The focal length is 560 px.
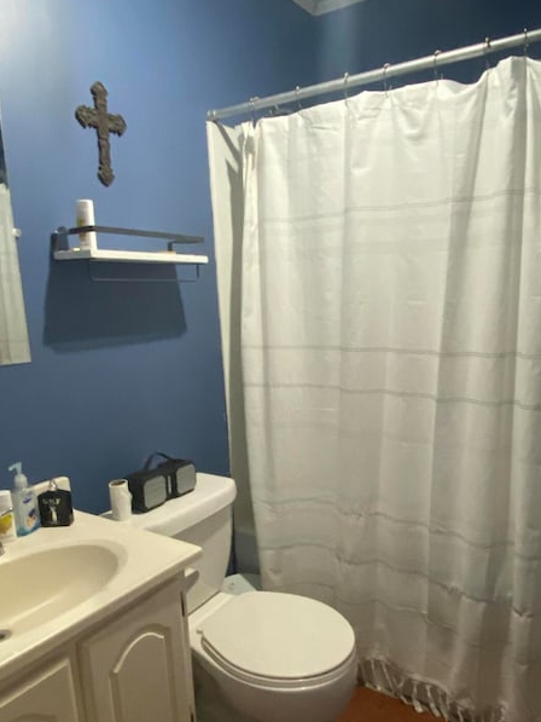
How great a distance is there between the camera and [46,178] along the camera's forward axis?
1.46 m

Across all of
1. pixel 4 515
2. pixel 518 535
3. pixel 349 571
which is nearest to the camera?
pixel 4 515

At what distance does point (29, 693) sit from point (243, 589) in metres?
1.12

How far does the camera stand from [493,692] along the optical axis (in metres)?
1.65

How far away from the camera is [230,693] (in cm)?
137

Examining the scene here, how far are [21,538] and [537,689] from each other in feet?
5.04

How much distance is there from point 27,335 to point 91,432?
321 mm

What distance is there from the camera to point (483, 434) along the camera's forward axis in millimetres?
1557

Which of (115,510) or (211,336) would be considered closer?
(115,510)

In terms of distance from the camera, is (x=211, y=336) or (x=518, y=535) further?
(x=211, y=336)

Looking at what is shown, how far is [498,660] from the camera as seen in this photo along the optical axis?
5.40ft

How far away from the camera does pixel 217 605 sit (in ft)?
5.47

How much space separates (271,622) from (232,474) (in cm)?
72

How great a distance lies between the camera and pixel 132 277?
5.57 ft

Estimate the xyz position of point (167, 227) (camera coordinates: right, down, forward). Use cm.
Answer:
(-33, -41, 184)

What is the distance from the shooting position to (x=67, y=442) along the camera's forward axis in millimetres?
1513

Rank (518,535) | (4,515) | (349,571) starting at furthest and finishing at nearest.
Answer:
(349,571)
(518,535)
(4,515)

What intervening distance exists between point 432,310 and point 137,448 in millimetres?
980

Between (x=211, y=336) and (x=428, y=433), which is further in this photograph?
(x=211, y=336)

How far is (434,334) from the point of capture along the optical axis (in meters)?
1.66

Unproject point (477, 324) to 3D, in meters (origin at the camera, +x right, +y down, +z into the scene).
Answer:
(0.57, -0.10, 1.57)

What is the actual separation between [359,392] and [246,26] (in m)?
1.36

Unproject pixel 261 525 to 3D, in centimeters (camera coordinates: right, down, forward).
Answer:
(-3, 59, 198)
